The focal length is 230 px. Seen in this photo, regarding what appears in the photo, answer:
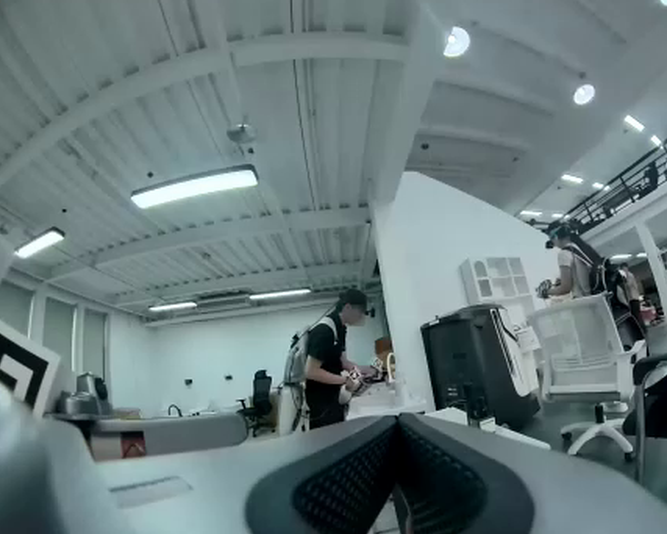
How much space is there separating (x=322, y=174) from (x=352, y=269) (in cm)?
234.5

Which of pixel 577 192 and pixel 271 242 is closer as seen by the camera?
pixel 271 242

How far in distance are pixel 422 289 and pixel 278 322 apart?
11.463 ft

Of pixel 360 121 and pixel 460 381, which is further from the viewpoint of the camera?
pixel 360 121

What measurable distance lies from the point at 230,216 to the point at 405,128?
7.361 ft

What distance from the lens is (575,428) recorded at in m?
0.692

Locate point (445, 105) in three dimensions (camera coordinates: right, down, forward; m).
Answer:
(2.151, -3.535, 4.198)

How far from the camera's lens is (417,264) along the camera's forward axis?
2.904 metres

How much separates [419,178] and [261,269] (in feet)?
10.508

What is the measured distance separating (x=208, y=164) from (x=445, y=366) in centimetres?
267.7

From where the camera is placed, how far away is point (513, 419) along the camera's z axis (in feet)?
3.685

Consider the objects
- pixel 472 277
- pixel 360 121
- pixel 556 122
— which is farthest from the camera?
pixel 556 122

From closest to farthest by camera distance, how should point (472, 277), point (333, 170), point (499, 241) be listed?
point (333, 170) < point (472, 277) < point (499, 241)

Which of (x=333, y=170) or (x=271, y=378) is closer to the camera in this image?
(x=333, y=170)

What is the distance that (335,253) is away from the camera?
4.097 meters

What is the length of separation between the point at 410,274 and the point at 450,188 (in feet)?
7.473

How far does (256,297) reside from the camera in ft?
16.162

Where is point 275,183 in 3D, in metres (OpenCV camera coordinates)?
(-0.604, -0.849, 2.447)

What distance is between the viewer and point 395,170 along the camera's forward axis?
1.992m

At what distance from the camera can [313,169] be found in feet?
7.573

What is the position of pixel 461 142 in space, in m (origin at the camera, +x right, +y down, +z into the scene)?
(2.960, -3.192, 4.985)

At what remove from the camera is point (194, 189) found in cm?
188.0

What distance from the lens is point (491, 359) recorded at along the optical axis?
1327 mm
